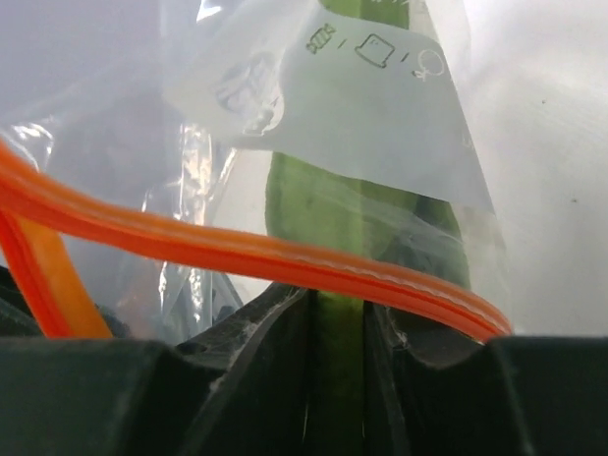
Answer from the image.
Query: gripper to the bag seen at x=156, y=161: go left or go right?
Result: left
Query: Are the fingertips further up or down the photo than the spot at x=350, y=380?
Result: up
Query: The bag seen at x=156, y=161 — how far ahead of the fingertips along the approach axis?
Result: 25.0 centimetres
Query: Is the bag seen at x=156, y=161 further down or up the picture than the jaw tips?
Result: up
